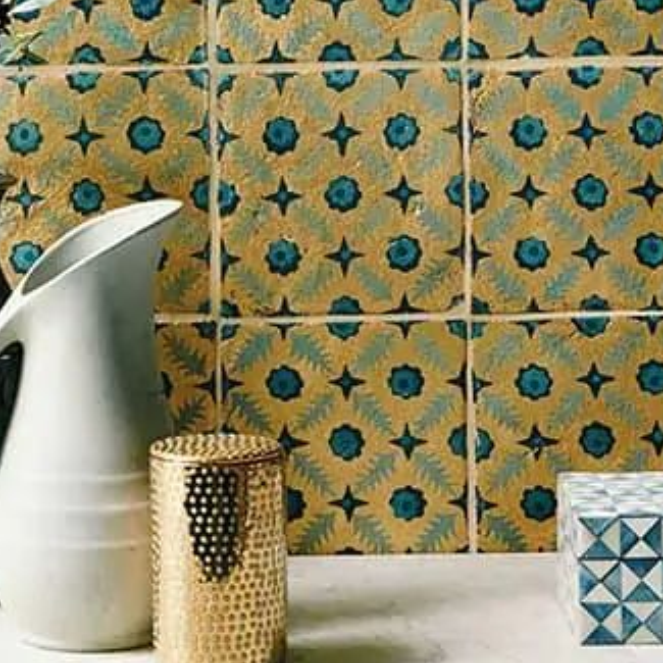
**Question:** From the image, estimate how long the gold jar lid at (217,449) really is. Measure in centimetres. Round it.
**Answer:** Approx. 7 cm

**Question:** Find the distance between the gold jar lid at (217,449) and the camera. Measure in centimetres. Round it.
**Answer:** Approx. 161 cm

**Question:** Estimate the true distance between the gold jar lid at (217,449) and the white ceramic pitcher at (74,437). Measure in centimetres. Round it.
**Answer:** Approx. 8 cm

